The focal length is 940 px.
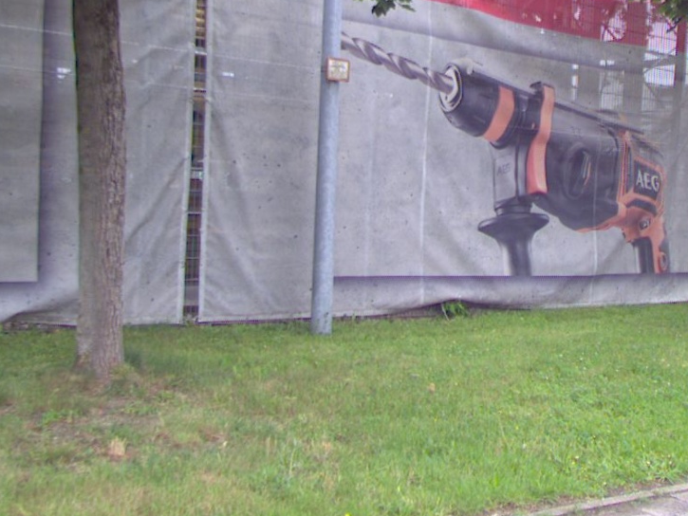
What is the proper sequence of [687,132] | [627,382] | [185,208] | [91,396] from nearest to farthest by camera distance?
[91,396]
[627,382]
[185,208]
[687,132]

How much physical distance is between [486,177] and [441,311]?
62.0 inches

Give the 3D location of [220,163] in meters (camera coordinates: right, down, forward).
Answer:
(-1.14, -0.86, 9.00)

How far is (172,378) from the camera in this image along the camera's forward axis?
6.33 m

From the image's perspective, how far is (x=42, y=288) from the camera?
819 cm

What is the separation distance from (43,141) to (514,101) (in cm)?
528

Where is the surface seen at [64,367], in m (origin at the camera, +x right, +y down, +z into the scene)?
(-1.85, 0.71, 6.49)

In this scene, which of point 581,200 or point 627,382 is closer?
point 627,382

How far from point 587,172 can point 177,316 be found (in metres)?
5.52

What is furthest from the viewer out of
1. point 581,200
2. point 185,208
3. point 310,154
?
point 581,200

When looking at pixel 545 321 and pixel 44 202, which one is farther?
pixel 545 321

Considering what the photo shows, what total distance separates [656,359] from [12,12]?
19.9 ft

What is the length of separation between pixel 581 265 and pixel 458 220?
2001 mm

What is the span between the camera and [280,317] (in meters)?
9.44

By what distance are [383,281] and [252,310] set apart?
5.05 ft

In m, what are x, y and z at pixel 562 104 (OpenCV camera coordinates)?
(2.66, -1.78, 11.22)

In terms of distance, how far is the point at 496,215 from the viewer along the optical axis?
10836 mm

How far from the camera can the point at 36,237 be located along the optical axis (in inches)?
322

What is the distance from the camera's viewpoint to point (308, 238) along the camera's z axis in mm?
9538

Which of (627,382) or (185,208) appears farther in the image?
(185,208)

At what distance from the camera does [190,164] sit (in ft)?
31.4

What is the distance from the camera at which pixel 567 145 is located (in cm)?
1128

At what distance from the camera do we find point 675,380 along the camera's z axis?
7.19 metres
